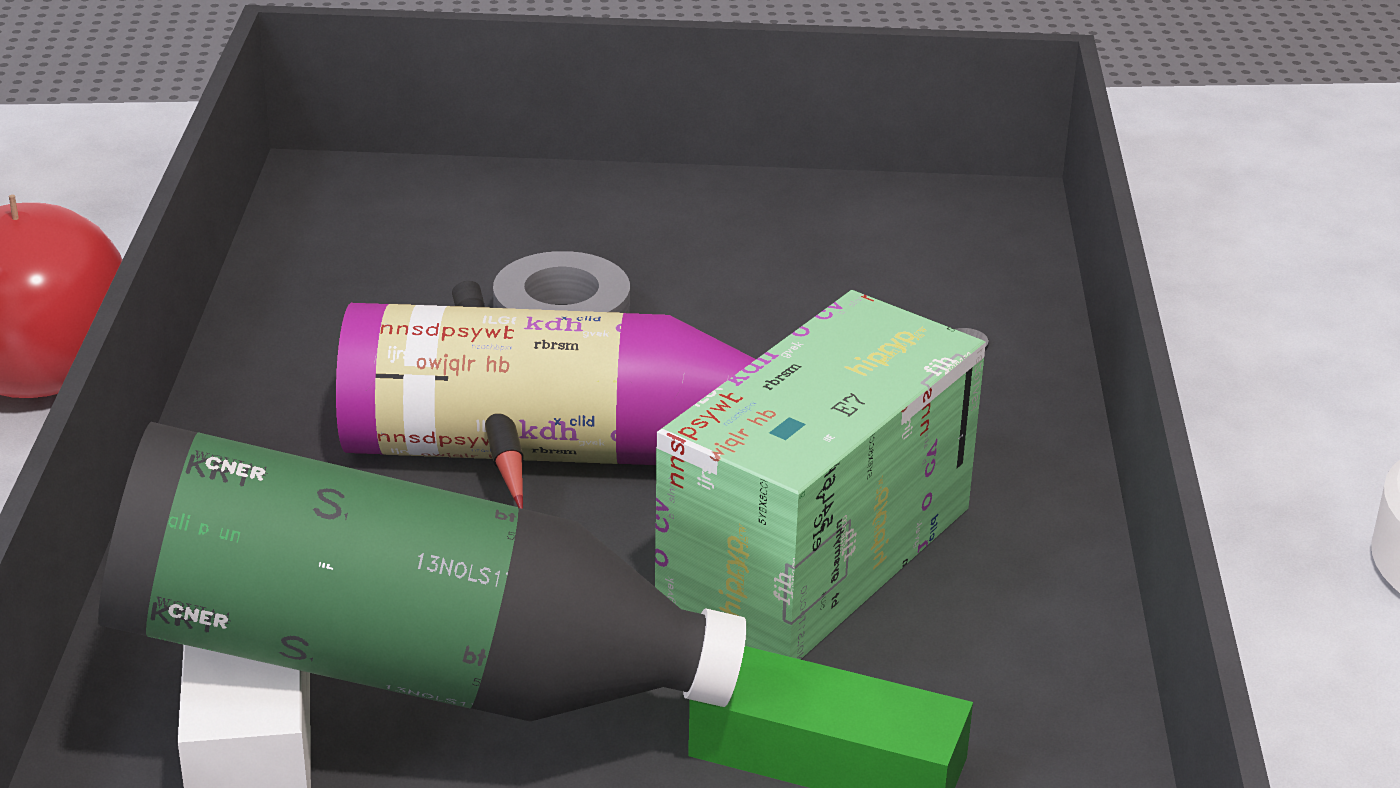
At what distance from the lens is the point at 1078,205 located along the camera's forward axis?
1080 millimetres

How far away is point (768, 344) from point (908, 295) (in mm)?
76

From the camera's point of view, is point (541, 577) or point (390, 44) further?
point (390, 44)

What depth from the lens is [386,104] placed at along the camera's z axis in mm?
1133

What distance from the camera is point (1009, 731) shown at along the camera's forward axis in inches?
31.75

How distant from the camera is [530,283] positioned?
1.02 meters

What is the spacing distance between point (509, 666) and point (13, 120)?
56.7 centimetres

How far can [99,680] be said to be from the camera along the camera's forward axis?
0.82m

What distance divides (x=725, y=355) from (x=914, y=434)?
0.320ft

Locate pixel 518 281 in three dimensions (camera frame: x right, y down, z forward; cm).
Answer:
(-7.8, -4.8, 101.2)

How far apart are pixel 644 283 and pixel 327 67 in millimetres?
200

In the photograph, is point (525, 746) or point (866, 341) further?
point (866, 341)

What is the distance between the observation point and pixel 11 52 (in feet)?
9.32

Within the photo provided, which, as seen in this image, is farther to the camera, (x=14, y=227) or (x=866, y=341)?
(x=14, y=227)

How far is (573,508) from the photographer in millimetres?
908

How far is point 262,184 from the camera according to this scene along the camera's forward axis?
44.02 inches

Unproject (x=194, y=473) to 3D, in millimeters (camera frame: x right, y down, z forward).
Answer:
(-156, 24, 727)

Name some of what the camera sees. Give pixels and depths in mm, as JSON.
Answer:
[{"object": "block", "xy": [832, 727], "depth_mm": 769}, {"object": "box", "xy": [817, 471], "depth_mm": 798}]
